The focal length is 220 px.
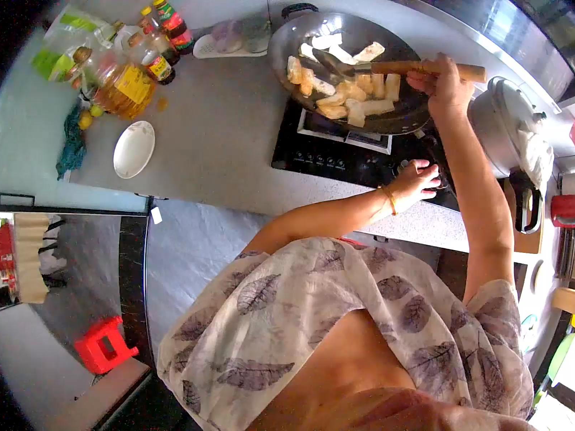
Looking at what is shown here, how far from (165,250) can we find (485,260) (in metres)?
1.59

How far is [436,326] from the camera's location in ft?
0.51

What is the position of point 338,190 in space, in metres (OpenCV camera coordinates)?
(0.118, -0.059, 0.513)

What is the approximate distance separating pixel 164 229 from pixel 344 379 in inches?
59.92

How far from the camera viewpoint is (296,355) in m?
0.15

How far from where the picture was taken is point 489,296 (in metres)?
0.16

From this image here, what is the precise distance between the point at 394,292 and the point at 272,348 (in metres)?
0.14

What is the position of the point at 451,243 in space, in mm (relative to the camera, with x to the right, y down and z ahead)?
(461, 72, 500)

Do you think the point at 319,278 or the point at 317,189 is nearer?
the point at 319,278

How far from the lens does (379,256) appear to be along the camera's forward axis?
0.28m

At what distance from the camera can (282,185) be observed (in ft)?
1.71

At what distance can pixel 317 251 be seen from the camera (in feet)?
0.87

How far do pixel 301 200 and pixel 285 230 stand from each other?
183mm

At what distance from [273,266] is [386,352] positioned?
0.15 m

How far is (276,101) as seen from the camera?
53.9cm

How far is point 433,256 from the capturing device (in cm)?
125.2

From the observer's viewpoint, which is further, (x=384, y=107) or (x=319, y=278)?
(x=384, y=107)

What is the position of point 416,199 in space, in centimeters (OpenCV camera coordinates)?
(24.7, -3.5, 37.5)

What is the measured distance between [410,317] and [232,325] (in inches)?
6.69

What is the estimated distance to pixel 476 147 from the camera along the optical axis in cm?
19.9
